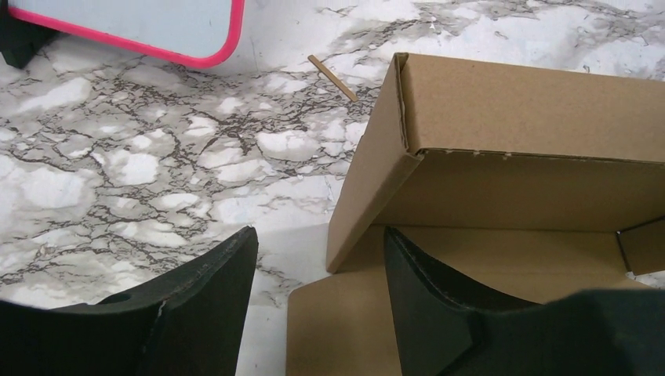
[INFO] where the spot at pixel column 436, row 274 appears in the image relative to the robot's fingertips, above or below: below
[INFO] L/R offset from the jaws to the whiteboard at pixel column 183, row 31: left by 0.078 meters
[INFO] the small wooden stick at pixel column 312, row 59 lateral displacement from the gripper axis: left by 0.008 meters
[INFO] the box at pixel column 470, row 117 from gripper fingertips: 0.087 meters
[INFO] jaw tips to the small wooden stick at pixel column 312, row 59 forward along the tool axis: 0.152 meters
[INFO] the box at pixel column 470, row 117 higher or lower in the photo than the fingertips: higher
